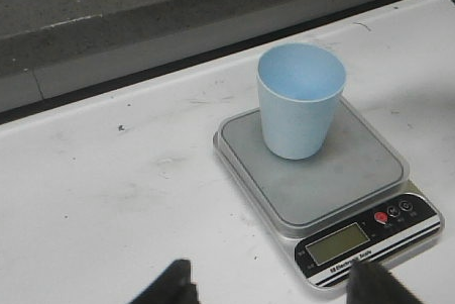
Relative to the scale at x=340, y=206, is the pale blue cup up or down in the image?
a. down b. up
b. up

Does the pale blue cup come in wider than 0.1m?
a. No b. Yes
a. No

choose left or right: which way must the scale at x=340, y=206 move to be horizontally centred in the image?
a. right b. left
b. left

